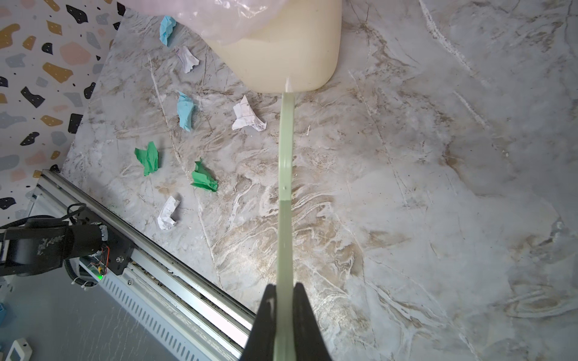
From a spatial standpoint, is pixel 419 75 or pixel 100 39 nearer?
pixel 419 75

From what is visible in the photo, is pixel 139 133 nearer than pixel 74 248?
No

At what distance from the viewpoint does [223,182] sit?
0.397 metres

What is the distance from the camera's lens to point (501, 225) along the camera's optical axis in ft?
0.867

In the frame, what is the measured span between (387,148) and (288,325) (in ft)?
1.003

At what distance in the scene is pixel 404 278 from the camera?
0.943 feet

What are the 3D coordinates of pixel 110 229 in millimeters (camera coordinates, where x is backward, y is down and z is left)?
(-454, 106, 389)

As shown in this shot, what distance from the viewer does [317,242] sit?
1.081ft

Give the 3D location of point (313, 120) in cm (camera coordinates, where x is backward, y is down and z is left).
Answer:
(-36.0, -9.6, -5.1)

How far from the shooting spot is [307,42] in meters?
0.248

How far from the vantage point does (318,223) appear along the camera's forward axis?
0.333 m

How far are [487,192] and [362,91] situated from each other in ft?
0.728

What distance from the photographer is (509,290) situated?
0.832ft

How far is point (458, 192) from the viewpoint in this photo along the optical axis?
0.928 ft

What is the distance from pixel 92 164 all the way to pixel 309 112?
562 millimetres

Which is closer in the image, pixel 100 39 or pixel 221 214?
pixel 221 214

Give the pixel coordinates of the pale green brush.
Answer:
(286, 156)

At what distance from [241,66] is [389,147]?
25.3 centimetres
